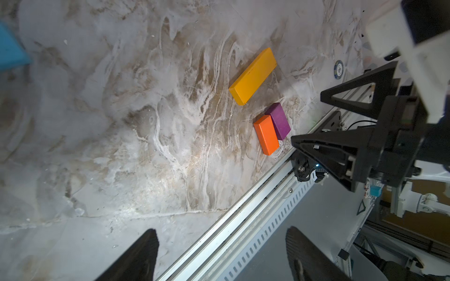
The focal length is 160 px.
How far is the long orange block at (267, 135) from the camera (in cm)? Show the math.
Actual size ≈ 6.3 cm
Edges: (261, 117), (273, 152)
Apparent size = √((273 − 261)² + (152 − 117)²) = 37 px
Distance = focal length × actual size ÷ apparent size = 160 × 6.3 ÷ 37 = 27.2 cm
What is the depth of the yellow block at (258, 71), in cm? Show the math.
Actual size ≈ 9.3 cm
Edges: (234, 99), (273, 54)
Apparent size = √((273 − 234)² + (99 − 54)²) = 60 px
Distance = focal length × actual size ÷ apparent size = 160 × 9.3 ÷ 60 = 24.8 cm
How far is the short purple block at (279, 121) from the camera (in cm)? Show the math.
Actual size ≈ 6.1 cm
Edges: (271, 105), (286, 135)
Apparent size = √((286 − 271)² + (135 − 105)²) = 34 px
Distance = focal length × actual size ÷ apparent size = 160 × 6.1 ÷ 34 = 28.7 cm
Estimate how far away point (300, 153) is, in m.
0.34
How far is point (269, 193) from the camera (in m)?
0.32
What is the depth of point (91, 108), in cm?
15.5
